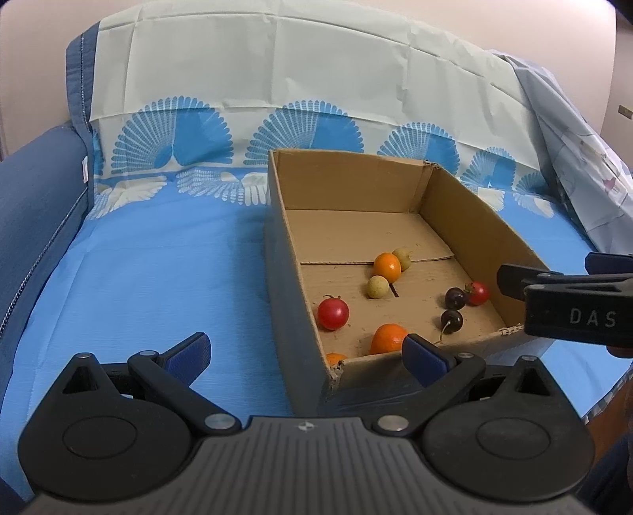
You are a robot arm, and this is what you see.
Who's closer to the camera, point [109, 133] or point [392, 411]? point [392, 411]
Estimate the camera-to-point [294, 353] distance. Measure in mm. around 220 mm
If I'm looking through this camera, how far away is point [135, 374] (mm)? around 79 mm
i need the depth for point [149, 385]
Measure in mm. around 72 mm
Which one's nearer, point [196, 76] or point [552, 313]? point [552, 313]
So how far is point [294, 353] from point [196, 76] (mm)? around 569 mm
